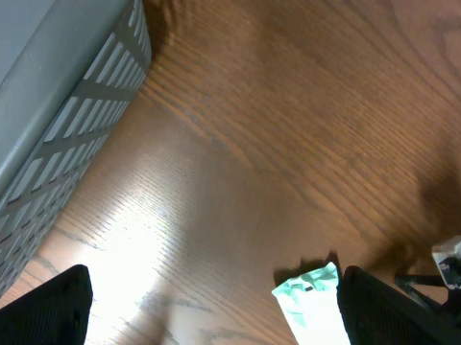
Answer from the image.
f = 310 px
**How far ahead of the fingertips is the grey basket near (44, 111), measured along the gripper's pointing direction?**
Roughly 4.0 centimeters

**From the wrist camera, does the grey basket show up left or right of the gripper?**
Left

**Operator here: in the gripper camera, should I jog up or down to aim at the grey basket?**
Up

